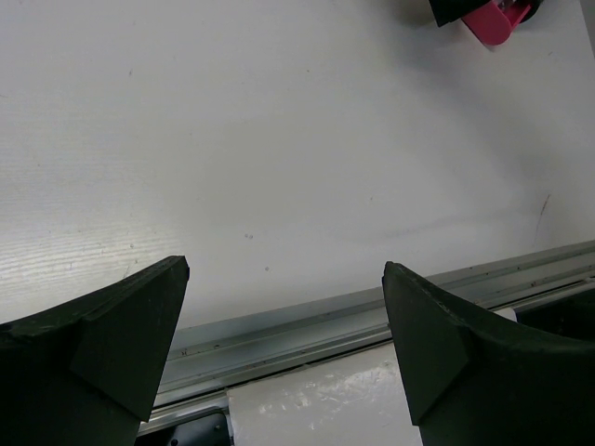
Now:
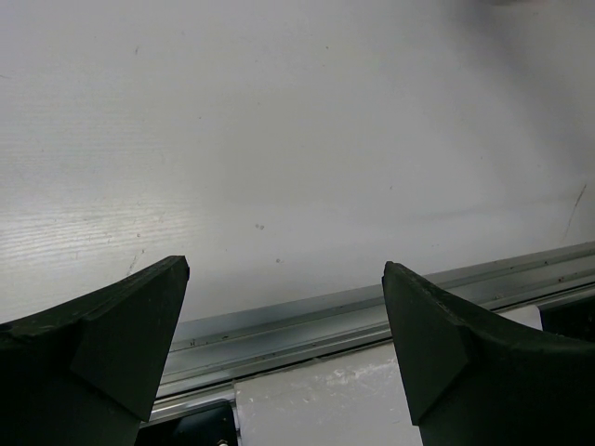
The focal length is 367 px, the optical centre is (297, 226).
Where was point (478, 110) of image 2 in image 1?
[447, 128]
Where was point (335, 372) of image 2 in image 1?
[325, 377]
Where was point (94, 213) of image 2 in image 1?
[88, 224]
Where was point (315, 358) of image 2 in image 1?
[305, 364]
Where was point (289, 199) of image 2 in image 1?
[276, 210]
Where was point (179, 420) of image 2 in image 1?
[174, 428]
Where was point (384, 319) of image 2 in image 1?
[370, 324]
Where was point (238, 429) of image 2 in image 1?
[231, 436]
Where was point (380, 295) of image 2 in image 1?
[365, 301]
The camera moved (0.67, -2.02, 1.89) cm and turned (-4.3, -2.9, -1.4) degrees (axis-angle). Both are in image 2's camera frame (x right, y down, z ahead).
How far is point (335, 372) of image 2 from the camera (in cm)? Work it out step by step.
Match in image 1: (325, 377)
Lens distortion: small
Corrected for the turn = (325, 377) rotated by (4.3, 2.9, 1.4) degrees = (339, 347)
Disparity in y = 347 − 372 = -25 px
Pixels from centre = 347 − 226 = 121 px
Depth = (focal length × move down − pixels from centre × move ahead) / disparity = (367 × (-2.02) − 121 × 1.89) / (-25) = (-741.34 − 228.69) / (-25) = -970.03 / (-25) = 38.8 cm
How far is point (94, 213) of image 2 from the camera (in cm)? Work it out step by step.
Match in image 1: (88, 224)
Lens distortion: small
Corrected for the turn = (88, 224) rotated by (4.3, 2.9, 1.4) degrees = (112, 192)
Disparity in y = 192 − 213 = -21 px
Pixels from centre = 192 − 226 = -34 px
Depth = (focal length × move down − pixels from centre × move ahead) / disparity = (367 × (-2.02) − (-34) × 1.89) / (-21) = (-741.34 − (-64.26)) / (-21) = -677.08 / (-21) = 32.2 cm
